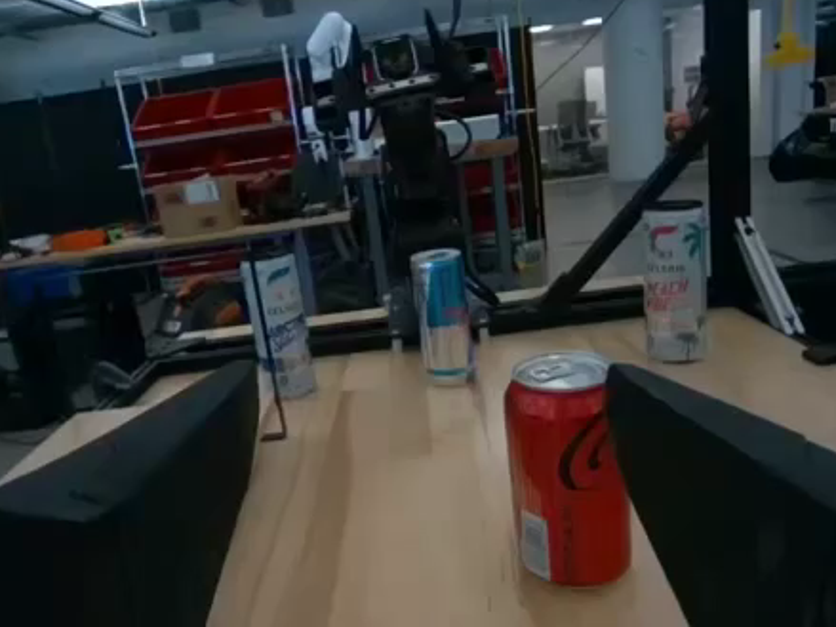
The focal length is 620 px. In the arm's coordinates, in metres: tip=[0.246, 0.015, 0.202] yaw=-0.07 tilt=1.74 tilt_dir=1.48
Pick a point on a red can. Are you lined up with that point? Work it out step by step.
Red can: pixel (568, 486)
Spot straight below the gripper: below the image
Error right in the image: about 0.065 m
Error up in the image: about 0.191 m
Image right, in the arm's axes = (cos(yaw), sin(yaw)) = (cos(-0.07), sin(-0.07)) = (0.998, -0.070)
Image up, in the arm's axes = (-sin(yaw), cos(yaw)) = (0.070, 0.998)
Move = error right * image right + error up * image up = 0.065 * (0.998, -0.070) + 0.191 * (0.070, 0.998) = (0.078, 0.186) m
Target = tip + move = (0.246, 0.015) + (0.078, 0.186) = (0.324, 0.201) m
Distance to move = sqrt(0.078^2 + 0.186^2) = 0.202 m
Lined up (within 0.02 m)? 0.202 >= 0.02, so no
